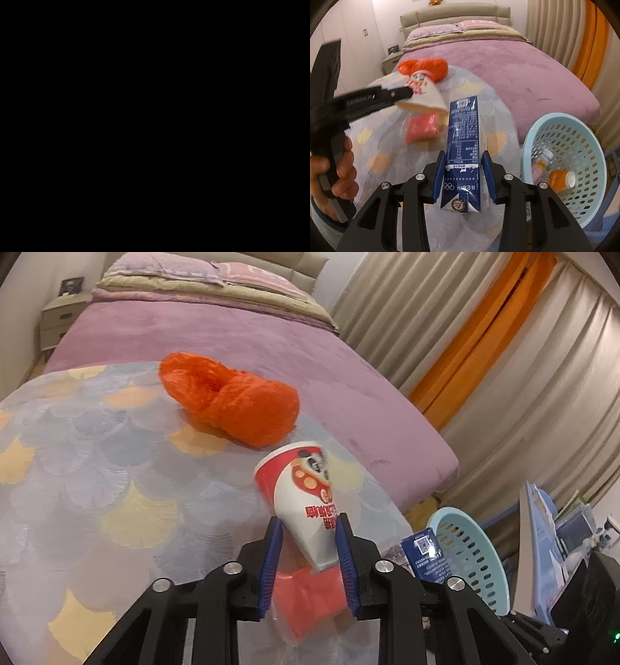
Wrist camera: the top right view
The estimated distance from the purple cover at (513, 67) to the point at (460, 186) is 83 cm.
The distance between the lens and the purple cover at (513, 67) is 70 cm.
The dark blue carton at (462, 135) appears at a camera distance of 12 cm.
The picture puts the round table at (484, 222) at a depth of 12 cm.
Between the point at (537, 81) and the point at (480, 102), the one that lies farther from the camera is the point at (537, 81).
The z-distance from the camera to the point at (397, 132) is 21 cm.
